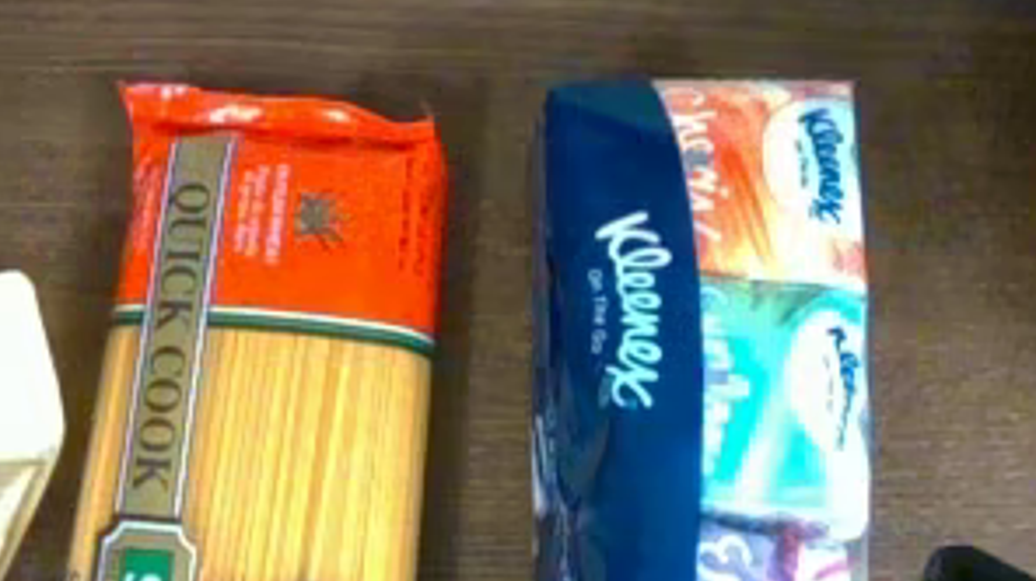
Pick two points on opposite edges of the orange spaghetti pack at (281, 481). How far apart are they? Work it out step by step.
Actual span ≈ 8.2 cm
Endpoints: (88, 462), (422, 495)
Apparent span = √((422 - 88)² + (495 - 462)²) = 336 px
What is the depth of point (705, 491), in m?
0.229
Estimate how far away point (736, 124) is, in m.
0.264
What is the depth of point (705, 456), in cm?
23.1
